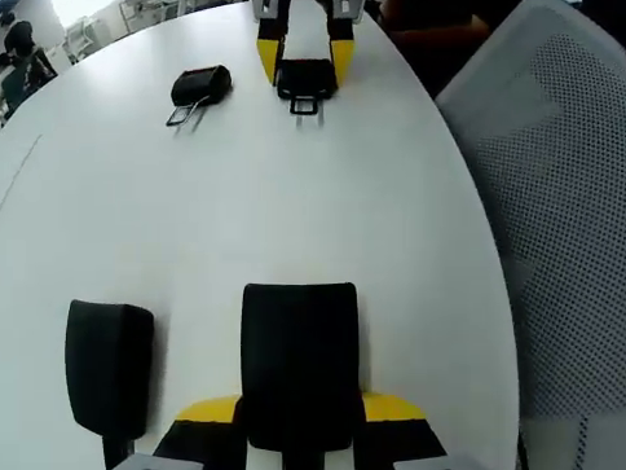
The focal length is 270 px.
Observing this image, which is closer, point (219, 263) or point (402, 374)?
point (402, 374)

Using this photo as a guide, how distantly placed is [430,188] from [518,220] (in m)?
0.078

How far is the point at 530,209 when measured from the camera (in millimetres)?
156

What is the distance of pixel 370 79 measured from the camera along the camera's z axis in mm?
244

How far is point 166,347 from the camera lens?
0.127 m

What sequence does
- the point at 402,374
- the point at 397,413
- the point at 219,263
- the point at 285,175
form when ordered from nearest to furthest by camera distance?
1. the point at 397,413
2. the point at 402,374
3. the point at 219,263
4. the point at 285,175

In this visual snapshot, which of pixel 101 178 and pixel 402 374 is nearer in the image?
pixel 402 374

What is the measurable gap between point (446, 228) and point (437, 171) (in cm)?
4.9

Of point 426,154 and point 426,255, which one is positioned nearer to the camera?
point 426,255

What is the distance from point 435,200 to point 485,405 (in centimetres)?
13.6

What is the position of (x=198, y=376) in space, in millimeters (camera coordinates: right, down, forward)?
(-60, 73, 121)

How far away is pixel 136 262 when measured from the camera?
151mm

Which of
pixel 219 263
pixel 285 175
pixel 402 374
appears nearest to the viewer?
pixel 402 374

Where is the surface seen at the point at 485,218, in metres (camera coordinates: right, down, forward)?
(0.125, -0.015, 0.170)

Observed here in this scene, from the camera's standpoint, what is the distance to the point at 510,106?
164mm

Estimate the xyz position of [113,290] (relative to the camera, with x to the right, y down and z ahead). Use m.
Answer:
(-0.130, 0.033, 0.141)

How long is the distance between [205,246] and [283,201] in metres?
0.056

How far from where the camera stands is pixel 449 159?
194 mm

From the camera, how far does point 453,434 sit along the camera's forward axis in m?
0.106

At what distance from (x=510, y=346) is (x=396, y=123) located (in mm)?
187

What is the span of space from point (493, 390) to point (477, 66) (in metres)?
0.260

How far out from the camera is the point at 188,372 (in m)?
0.122

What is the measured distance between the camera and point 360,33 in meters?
0.316
